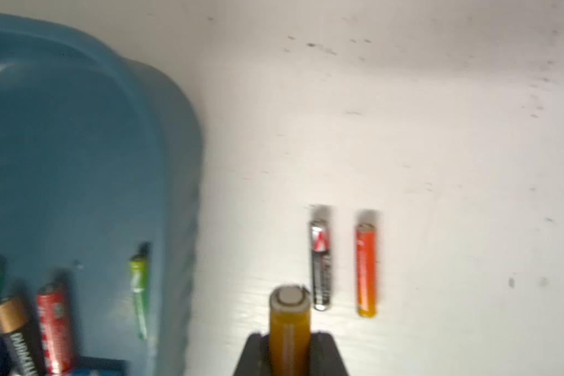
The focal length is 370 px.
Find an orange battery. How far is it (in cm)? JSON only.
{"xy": [366, 271], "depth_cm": 18.2}
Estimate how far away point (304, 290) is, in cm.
8.8
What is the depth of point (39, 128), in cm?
20.6
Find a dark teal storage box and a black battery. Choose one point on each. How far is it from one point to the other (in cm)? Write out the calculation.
Dark teal storage box: at (70, 133), depth ≈ 20.4 cm
Black battery: at (320, 265), depth ≈ 18.5 cm
Difference across the image ≈ 14.9 cm
Depth difference = 20.4 - 18.5 = 1.9 cm
Distance = sqrt(difference across the image^2 + depth difference^2) = sqrt(14.9^2 + 1.9^2) = 15.0 cm
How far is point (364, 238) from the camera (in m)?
0.180
